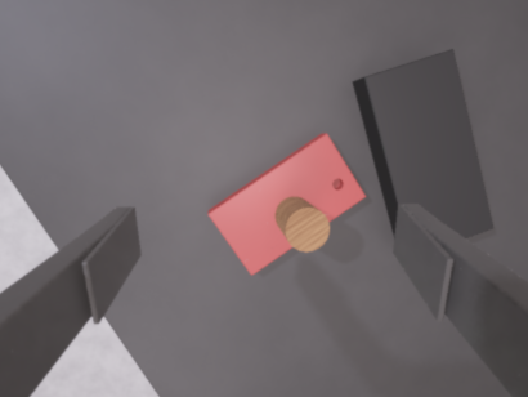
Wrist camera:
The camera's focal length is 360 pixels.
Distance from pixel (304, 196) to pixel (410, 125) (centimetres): 9.2 cm
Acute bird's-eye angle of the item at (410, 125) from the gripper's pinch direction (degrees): 73 degrees
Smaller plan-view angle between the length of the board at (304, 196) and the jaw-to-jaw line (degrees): 33 degrees
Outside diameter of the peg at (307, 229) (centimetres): 2.9 cm
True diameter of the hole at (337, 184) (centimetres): 0.9 cm
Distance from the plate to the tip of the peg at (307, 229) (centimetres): 4.2 cm
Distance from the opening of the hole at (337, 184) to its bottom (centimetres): 0.8 cm
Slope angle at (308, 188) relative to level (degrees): 0 degrees
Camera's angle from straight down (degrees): 13 degrees
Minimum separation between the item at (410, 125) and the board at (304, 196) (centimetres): 1.8 cm
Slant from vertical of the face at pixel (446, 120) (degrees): 90 degrees
